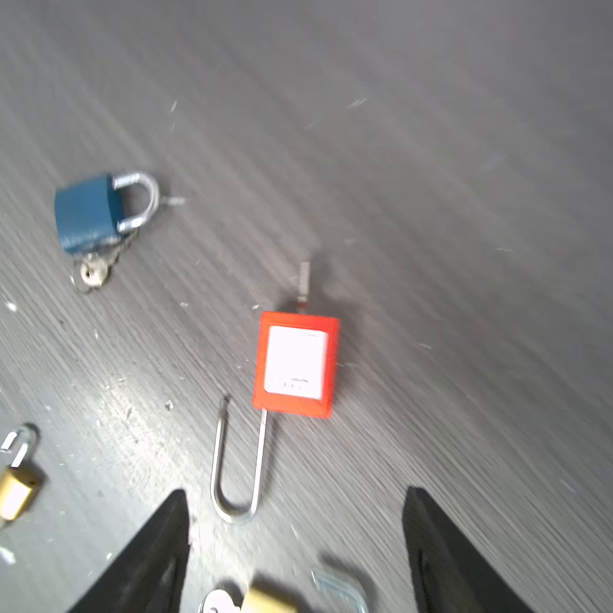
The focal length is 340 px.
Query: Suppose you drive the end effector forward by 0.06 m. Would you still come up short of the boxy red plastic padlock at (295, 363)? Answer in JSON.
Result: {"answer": true}
